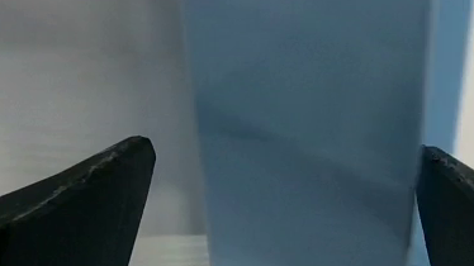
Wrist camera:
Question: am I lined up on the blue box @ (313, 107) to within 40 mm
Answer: yep

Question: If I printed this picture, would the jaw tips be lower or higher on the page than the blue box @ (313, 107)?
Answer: lower

